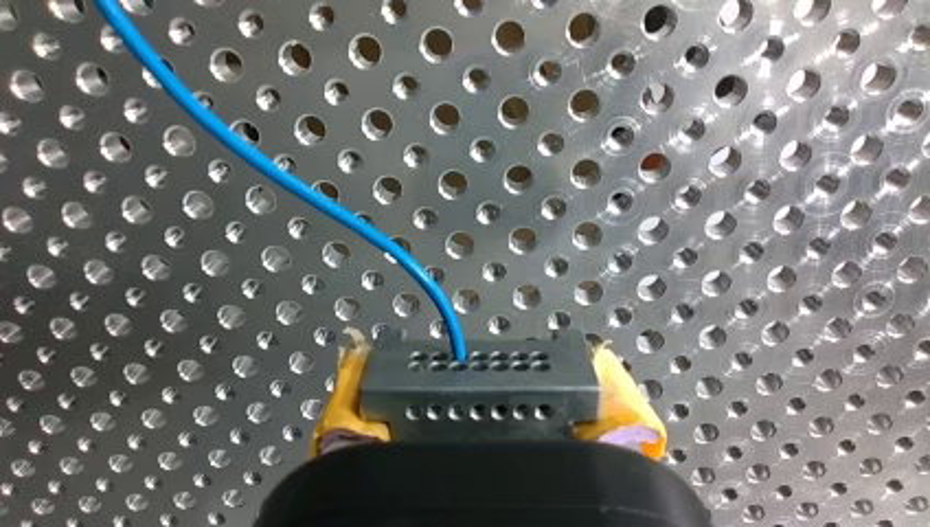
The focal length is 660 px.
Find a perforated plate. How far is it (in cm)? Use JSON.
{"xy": [641, 163], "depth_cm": 19.9}
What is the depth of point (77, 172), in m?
0.205
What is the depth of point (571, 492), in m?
0.077
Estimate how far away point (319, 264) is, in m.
0.215
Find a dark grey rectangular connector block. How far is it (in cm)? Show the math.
Position in the image: (514, 394)
Edge pixels: (362, 388), (597, 385)
Span in pixels = sqrt((597 - 362)^2 + (388 - 385)^2) = 235 px
Physical span ≈ 3.9 cm
Distance = focal length * physical span / span in pixels = 660 * 3.9 / 235 = 11.0 cm
